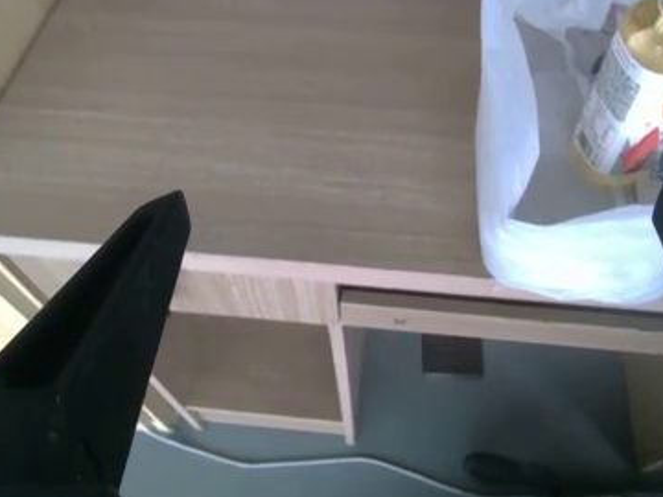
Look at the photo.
What is the distance between the bag at 547,242 and the point at 166,208, measured point to point?
Roughly 28.0 centimetres.
Work out how far the point at 258,461 is from the point at 503,43.
roughly 85.0 centimetres
Work out how far the point at 575,243 is from the point at 253,488.
About 82.5 centimetres, straight-line.
Between the point at 310,59 and the point at 568,102, what's the distance?
Around 23.1 centimetres.
Let me know the depth of the bag at 547,242.
Around 34.9 centimetres.
Give me the depth of the point at 503,43.
I'd estimate 39.0 centimetres.
The point at 253,488 or the point at 568,102: which one is farther away from the camera?
The point at 253,488, by depth.
What's the z-distance of the point at 310,59 from the camera?
It's about 55.0 centimetres away.
